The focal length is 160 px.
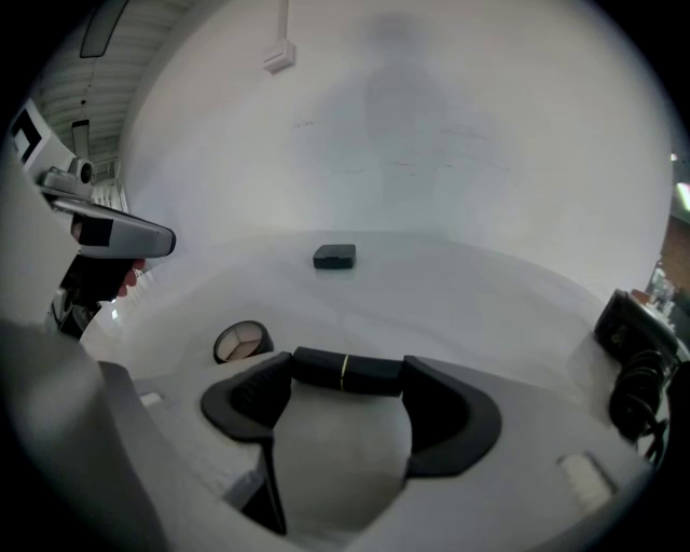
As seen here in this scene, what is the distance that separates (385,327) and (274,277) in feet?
0.63

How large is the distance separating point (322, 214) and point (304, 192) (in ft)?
0.28

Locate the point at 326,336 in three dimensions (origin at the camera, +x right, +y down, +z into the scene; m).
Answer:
(-0.017, 0.058, 0.149)

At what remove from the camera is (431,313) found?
0.16 metres

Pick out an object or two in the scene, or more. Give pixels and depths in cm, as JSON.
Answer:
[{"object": "black tube", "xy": [371, 373], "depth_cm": 8.9}]

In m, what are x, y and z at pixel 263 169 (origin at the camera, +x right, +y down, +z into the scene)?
(-0.263, -0.347, 0.443)

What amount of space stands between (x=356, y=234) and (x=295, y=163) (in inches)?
10.97

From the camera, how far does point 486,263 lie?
25.5 centimetres

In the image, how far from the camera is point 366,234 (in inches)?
16.73

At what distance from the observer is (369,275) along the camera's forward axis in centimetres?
24.1

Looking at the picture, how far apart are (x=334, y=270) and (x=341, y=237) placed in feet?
0.56

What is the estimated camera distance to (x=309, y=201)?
1.495 ft

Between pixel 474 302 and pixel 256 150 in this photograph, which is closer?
pixel 474 302

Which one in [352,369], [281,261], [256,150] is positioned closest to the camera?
[352,369]

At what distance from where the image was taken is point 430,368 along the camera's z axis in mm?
69

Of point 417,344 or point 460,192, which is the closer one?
point 417,344

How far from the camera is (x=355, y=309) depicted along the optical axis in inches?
7.02

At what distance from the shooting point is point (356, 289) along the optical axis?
211 millimetres
